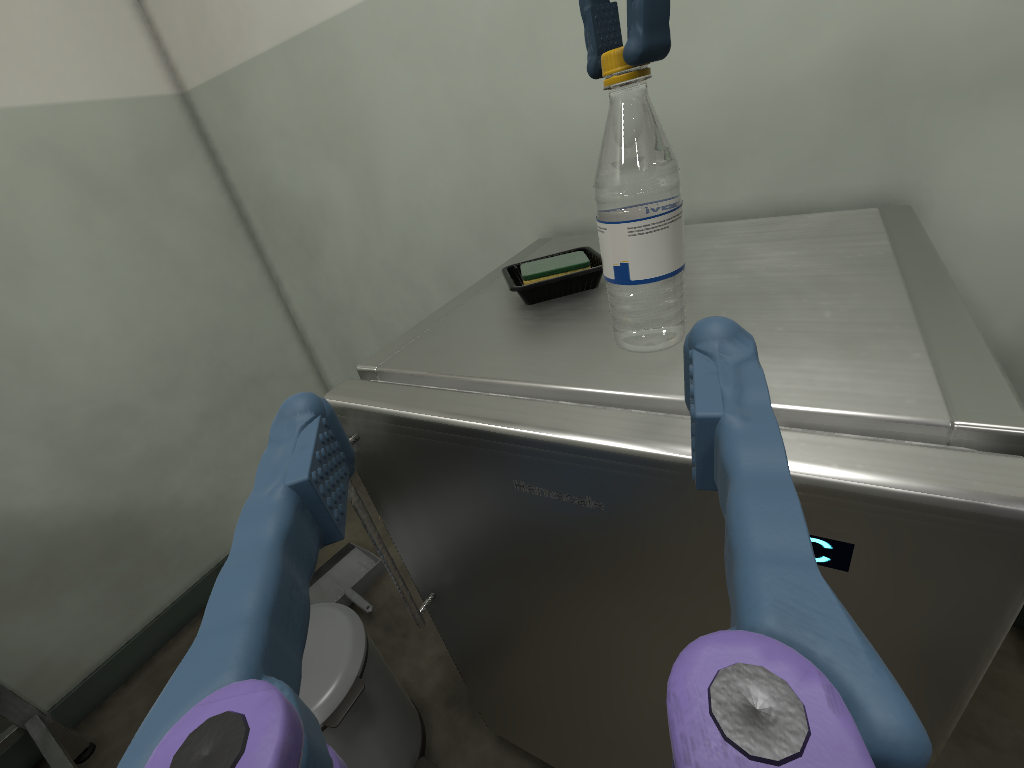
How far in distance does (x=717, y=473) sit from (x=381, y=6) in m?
1.13

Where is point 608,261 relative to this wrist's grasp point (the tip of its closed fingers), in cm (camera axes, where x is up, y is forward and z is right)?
(10.1, 22.4, 7.8)

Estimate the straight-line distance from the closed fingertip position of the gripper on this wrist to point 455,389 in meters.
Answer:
0.37

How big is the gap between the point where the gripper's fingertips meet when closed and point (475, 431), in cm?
28.8

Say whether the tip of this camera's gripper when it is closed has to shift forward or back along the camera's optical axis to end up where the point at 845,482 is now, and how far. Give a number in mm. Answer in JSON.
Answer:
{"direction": "forward", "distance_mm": 139}

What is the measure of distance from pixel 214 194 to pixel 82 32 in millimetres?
411

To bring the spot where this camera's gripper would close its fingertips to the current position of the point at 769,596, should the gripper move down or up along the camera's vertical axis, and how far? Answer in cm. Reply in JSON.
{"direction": "down", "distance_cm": 2.4}

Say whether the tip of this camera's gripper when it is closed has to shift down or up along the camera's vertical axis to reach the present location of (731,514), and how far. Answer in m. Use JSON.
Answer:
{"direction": "down", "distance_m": 0.018}

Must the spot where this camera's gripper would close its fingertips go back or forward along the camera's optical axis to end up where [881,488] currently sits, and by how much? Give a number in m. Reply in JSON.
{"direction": "forward", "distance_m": 0.131}

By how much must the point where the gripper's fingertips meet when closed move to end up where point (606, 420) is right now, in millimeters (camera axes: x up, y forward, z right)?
(-26, 236, 79)

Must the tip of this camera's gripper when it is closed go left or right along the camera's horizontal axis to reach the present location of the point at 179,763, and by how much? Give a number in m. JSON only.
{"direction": "left", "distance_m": 0.038}

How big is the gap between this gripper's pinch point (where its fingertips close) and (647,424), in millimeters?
247

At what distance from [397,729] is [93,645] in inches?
37.49

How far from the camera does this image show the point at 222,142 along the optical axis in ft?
4.27

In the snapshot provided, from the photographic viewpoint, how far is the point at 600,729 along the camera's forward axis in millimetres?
649

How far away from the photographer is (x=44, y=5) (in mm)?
1031

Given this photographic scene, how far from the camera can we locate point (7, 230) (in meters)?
1.01

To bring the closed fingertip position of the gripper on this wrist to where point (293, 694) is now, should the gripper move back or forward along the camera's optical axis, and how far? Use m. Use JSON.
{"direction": "back", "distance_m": 0.068}

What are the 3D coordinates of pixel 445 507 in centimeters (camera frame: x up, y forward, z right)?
(-14.2, 52.2, -7.6)

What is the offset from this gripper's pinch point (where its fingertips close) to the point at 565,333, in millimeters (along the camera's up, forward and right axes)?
(62, 386, 63)
